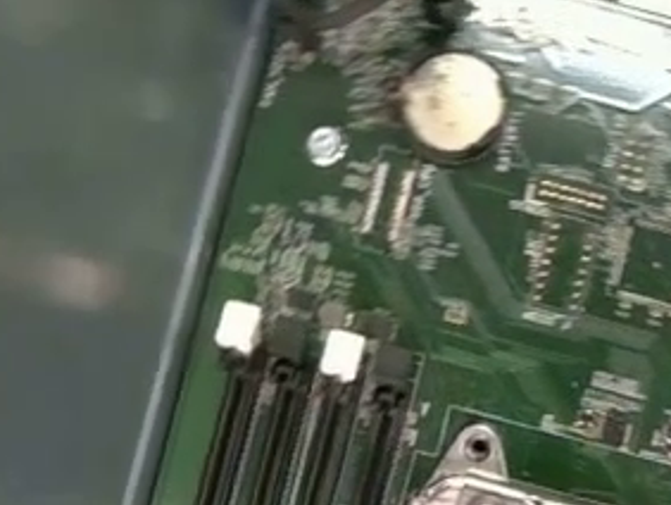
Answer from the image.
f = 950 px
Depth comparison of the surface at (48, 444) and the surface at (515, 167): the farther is the surface at (515, 167).
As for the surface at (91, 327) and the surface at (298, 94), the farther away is the surface at (298, 94).
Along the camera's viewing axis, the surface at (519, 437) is 18.8 cm out.
